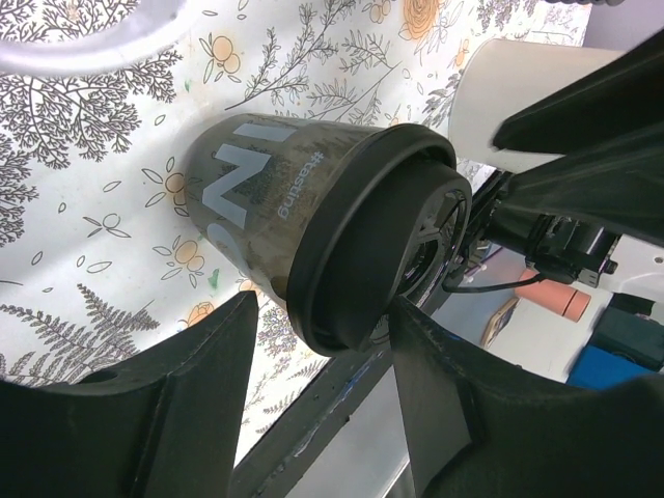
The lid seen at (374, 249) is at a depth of 11.6 centimeters.
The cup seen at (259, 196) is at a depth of 13.8 centimeters.
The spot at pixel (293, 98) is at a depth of 21.1 centimeters.
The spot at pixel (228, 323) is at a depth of 10.9 centimeters.
